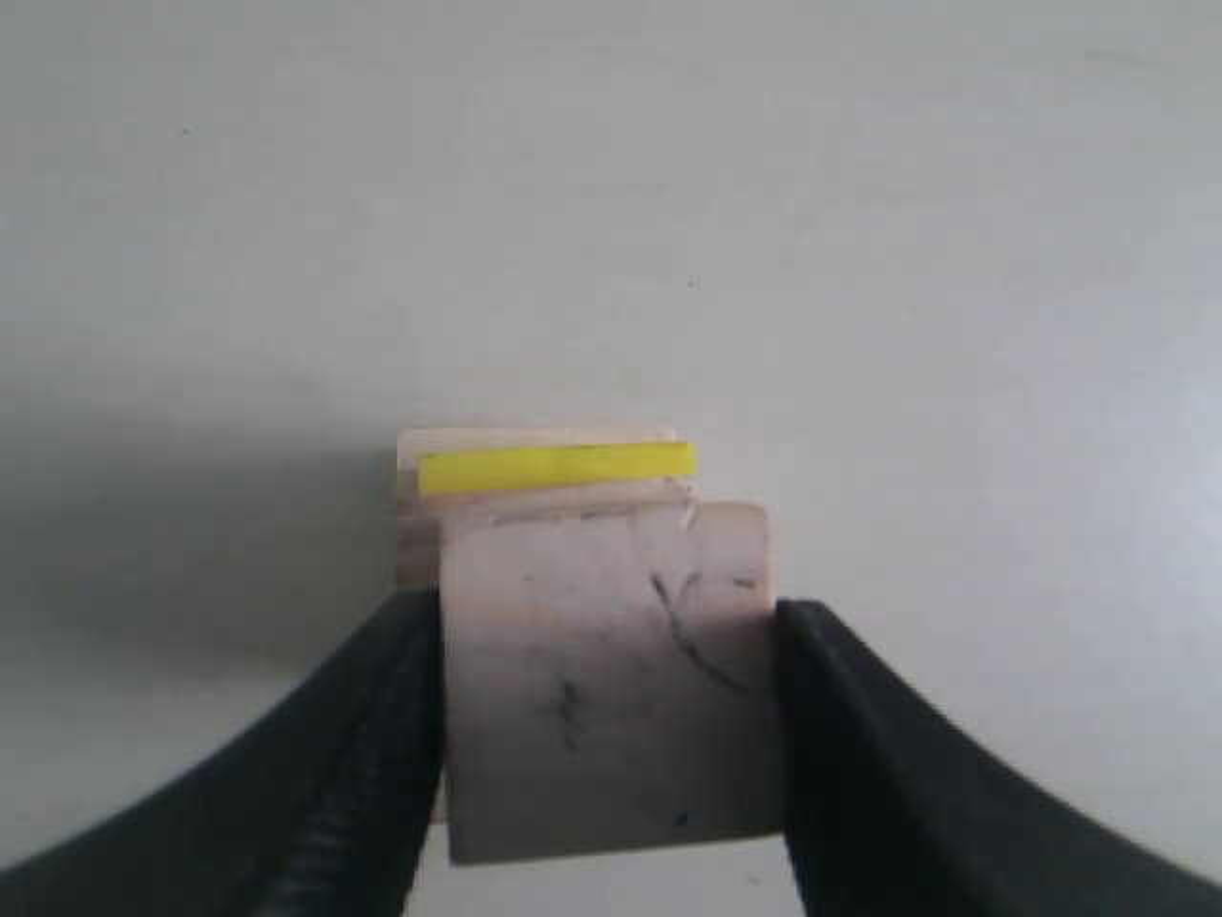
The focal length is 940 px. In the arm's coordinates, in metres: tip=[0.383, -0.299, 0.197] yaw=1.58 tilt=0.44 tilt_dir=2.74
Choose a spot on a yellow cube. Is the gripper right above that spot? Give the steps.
Yellow cube: pixel (554, 470)
Going straight down, the gripper lands at: (620, 666)
Offset right in the image ≈ 0.002 m
Offset up in the image ≈ 0.023 m
Image right, in the arm's axes = (cos(yaw), sin(yaw)) = (cos(1.58), sin(1.58)) = (-0.009, 1.000)
Image up, in the arm's axes = (-sin(yaw), cos(yaw)) = (-1.000, -0.009)
Move = offset right × image right + offset up × image up = 0.002 × (-0.009, 1.000) + 0.023 × (-1.000, -0.009) = (-0.023, 0.002) m
Goal = tip + move = (0.383, -0.299) + (-0.023, 0.002) = (0.360, -0.297) m
Distance to move = √((-0.023)² + 0.002²) = 0.023 m
Lined up (within 0.02 m)? 0.023 ≥ 0.02, so no
